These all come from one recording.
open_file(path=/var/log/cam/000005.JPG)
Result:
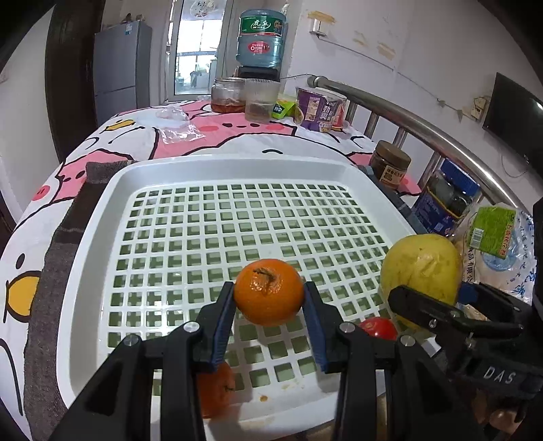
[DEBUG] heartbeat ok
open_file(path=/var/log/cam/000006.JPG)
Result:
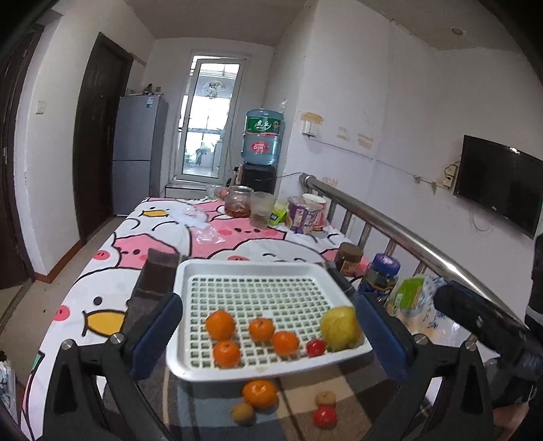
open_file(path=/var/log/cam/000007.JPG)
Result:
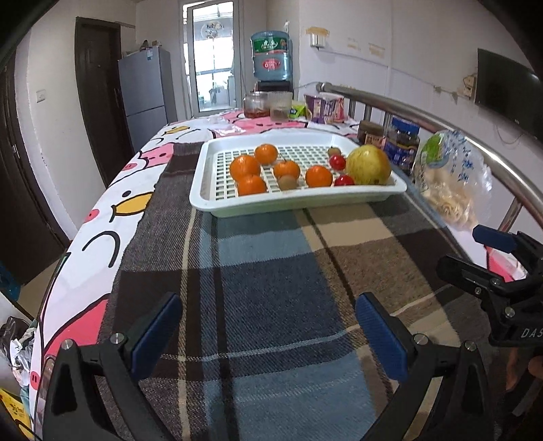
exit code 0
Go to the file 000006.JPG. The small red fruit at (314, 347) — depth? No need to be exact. 10 in
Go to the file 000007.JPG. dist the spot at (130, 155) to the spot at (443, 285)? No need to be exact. 109 in
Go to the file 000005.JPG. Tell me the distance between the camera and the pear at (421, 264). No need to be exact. 4 in
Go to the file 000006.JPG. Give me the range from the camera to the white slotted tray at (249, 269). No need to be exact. 17 in
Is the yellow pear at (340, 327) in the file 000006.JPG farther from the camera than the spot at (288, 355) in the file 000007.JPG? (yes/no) yes
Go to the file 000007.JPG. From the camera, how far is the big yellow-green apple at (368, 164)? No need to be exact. 10 in
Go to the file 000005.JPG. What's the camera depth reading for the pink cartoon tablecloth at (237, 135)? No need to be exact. 15 in
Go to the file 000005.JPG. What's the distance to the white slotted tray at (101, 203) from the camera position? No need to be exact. 6 in
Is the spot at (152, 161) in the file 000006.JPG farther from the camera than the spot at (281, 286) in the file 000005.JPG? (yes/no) yes
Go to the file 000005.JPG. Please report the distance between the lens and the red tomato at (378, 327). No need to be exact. 4 in
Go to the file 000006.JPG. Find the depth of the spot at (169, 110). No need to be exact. 86 in
